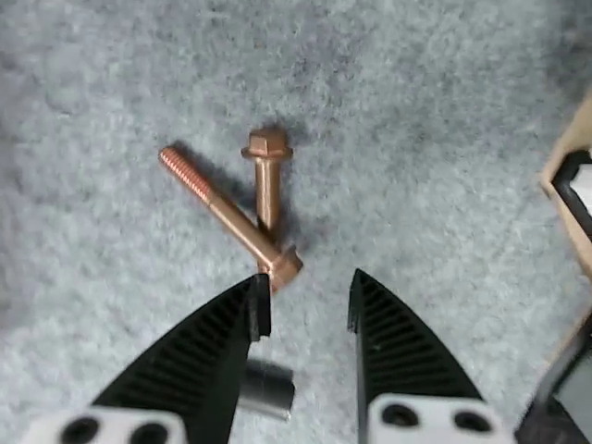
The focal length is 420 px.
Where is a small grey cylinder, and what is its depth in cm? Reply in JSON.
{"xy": [268, 388], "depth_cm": 20.8}
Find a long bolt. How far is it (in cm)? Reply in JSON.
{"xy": [226, 212], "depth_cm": 16.5}
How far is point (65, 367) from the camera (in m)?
0.21
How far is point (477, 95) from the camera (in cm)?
15.9
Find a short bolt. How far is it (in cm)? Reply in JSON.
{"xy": [266, 180], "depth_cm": 16.2}
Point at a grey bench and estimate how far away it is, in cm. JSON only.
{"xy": [444, 140], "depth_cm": 16.6}
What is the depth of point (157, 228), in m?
0.18
